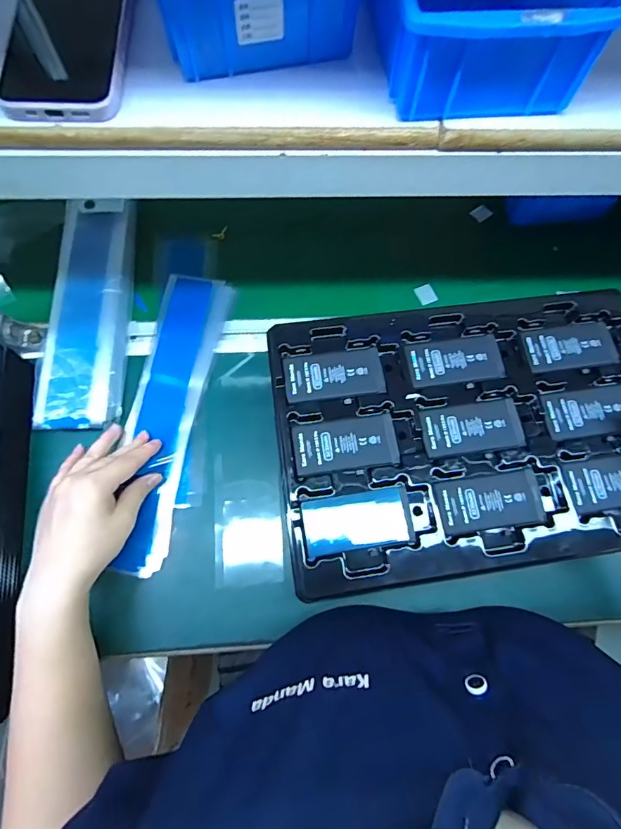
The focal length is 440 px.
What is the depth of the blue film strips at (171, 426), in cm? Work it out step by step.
Endpoints: (200, 278), (125, 573)
Physical size ≈ 32.1 cm
Size in the image = √((200 − 125)² + (573 − 278)²) = 304 px
Depth = focal length × physical size ÷ size in the image = 440 × 32.1 ÷ 304 = 46.5 cm
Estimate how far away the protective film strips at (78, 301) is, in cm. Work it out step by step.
Endpoints: (97, 201), (74, 430)
Physical size ≈ 24.9 cm
Size in the image = √((97 − 74)² + (430 − 201)²) = 230 px
Depth = focal length × physical size ÷ size in the image = 440 × 24.9 ÷ 230 = 47.6 cm
